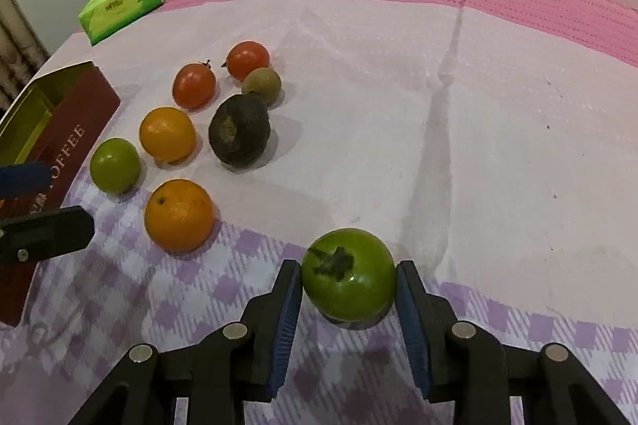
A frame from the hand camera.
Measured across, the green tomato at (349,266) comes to 33 mm.
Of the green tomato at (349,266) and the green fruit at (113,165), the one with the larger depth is the green fruit.
